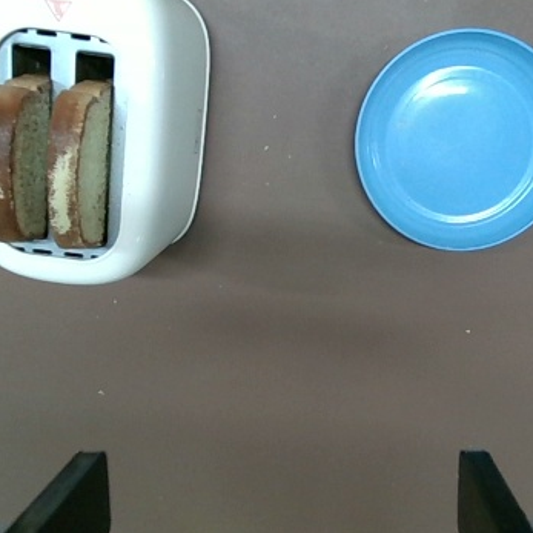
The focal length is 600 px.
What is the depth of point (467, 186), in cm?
55.8
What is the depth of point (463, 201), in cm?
56.1
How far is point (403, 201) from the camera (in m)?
0.557
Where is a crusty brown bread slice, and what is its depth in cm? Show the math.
Pixel: (16, 109)
Opposite edges: (11, 242), (15, 79)
Apparent size = √((15 − 11)² + (242 − 79)²) = 163 px
Real size ≈ 10.0 cm
Depth = focal length × real size / apparent size = 600 × 10.0 / 163 = 36.8 cm
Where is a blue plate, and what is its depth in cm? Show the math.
Pixel: (466, 117)
Opposite edges: (465, 29), (465, 249)
Apparent size = 249 − 29 = 220 px
Real size ≈ 19.7 cm
Depth = focal length × real size / apparent size = 600 × 19.7 / 220 = 53.7 cm
